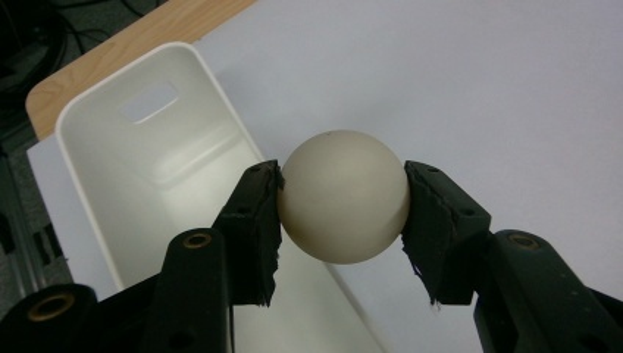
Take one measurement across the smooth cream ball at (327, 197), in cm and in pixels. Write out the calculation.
Real size ≈ 3.8 cm
Opposite edges: (278, 197), (409, 197)
Apparent size = 409 − 278 = 131 px
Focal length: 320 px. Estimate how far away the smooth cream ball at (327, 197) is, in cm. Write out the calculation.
Distance from the camera = focal length × real size / apparent size = 320 × 3.8 / 131 = 9.3 cm
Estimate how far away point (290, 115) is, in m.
0.277
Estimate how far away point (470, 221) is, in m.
0.071
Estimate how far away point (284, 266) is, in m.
0.237
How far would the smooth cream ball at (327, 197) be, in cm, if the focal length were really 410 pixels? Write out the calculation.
Distance from the camera = focal length × real size / apparent size = 410 × 3.8 / 131 = 11.9 cm
